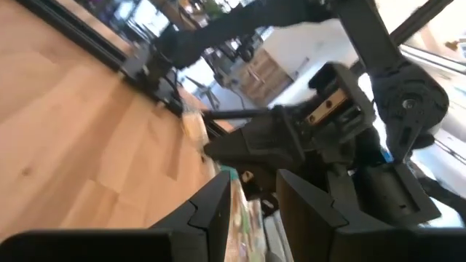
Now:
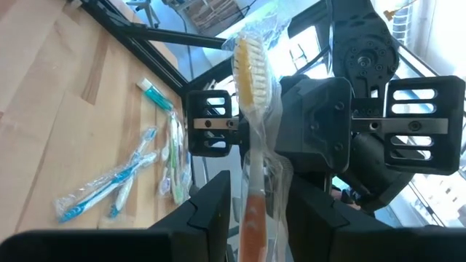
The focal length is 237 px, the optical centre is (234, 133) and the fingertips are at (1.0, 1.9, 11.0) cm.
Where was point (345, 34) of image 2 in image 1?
[383, 84]
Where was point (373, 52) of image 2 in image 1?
[418, 94]
